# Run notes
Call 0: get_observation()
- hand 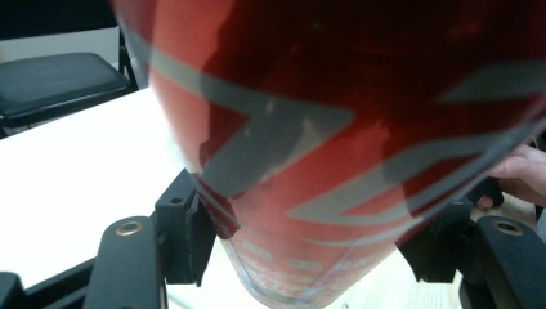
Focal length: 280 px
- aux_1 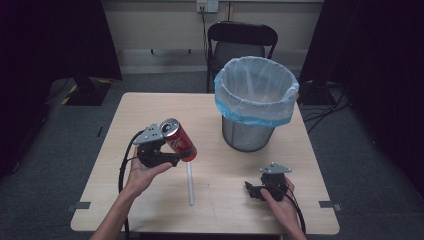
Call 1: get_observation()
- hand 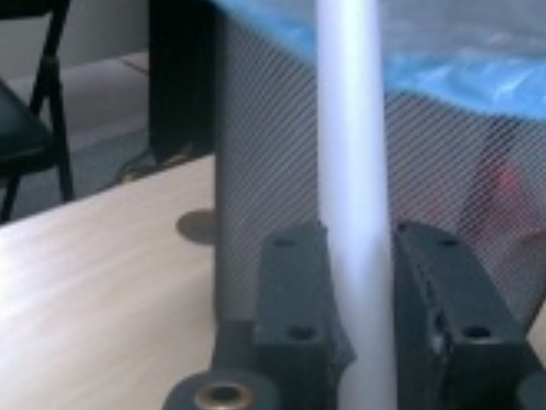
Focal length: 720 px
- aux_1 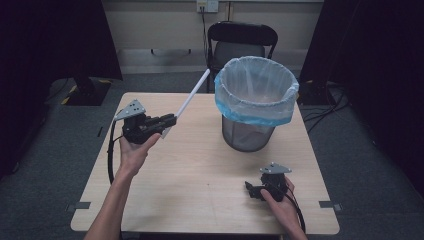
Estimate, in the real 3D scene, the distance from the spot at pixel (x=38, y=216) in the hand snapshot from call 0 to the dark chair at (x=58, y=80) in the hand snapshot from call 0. 90.6 centimetres
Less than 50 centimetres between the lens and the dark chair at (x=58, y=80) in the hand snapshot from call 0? no
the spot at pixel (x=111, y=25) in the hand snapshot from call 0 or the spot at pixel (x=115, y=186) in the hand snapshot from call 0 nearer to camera the spot at pixel (x=115, y=186) in the hand snapshot from call 0
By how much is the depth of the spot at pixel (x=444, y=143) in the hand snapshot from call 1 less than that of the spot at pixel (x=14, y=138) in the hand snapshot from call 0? 8.1 centimetres
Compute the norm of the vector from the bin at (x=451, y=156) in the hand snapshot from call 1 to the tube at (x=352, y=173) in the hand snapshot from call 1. 18.4 centimetres
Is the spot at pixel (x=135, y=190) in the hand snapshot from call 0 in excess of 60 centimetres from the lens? no
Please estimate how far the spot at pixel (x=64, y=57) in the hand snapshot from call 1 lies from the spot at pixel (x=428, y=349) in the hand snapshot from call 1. 187.2 centimetres
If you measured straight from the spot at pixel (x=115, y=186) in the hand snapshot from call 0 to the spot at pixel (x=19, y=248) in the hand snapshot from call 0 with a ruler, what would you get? 9.6 centimetres
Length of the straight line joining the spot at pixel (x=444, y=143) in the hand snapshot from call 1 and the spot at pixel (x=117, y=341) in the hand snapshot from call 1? 23.5 centimetres
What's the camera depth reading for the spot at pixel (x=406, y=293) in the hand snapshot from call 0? 25.6 centimetres
